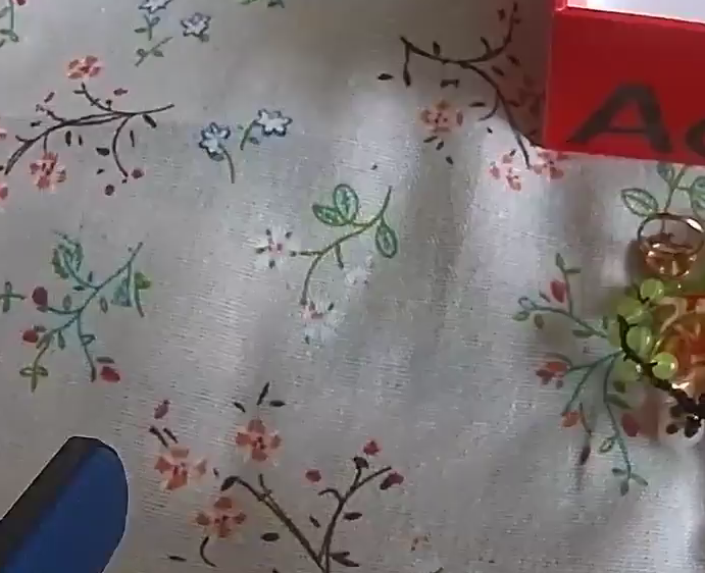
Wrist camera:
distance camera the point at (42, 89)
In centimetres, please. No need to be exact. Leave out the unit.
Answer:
20
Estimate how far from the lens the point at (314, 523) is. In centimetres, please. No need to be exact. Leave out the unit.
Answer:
16
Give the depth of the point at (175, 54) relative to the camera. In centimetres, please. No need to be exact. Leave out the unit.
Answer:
20
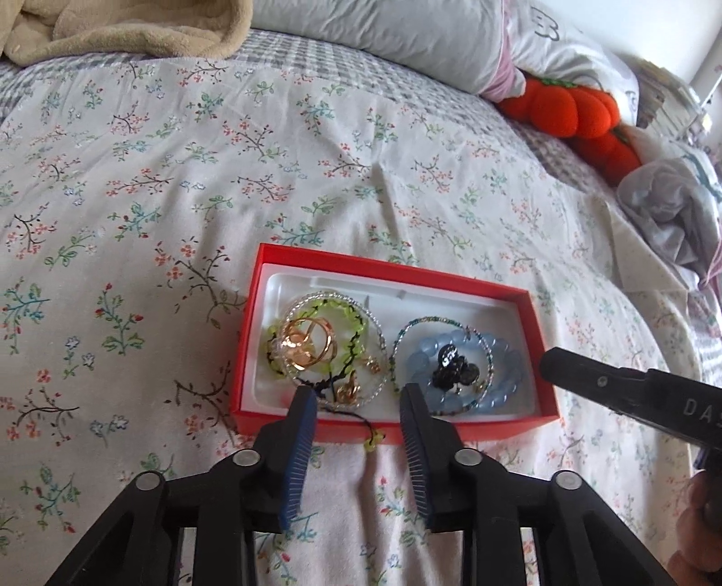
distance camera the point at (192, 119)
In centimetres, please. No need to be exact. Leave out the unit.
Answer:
30
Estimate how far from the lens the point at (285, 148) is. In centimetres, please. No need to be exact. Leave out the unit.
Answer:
33
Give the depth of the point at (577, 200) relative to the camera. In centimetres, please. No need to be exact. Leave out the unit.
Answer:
46
